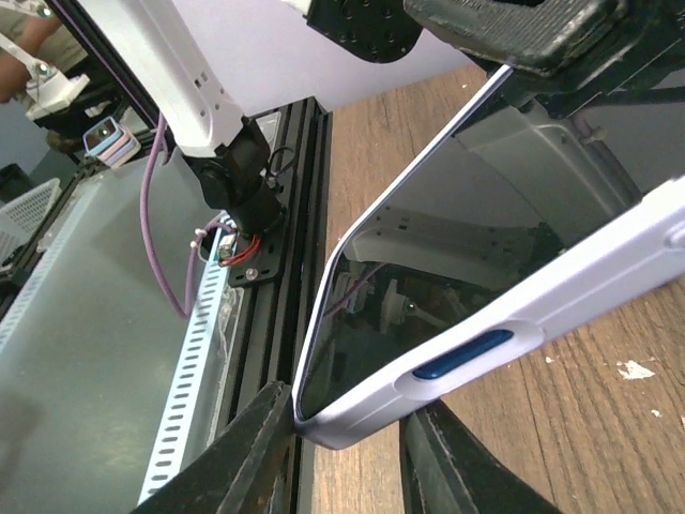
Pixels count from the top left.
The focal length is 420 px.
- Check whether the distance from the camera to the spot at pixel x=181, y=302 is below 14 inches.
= No
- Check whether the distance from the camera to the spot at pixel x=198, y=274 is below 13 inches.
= No
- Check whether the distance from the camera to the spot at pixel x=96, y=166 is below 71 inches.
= Yes
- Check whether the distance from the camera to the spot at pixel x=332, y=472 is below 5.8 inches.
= No
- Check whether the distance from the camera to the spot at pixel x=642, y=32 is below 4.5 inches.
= Yes
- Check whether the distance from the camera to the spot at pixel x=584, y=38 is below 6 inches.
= Yes
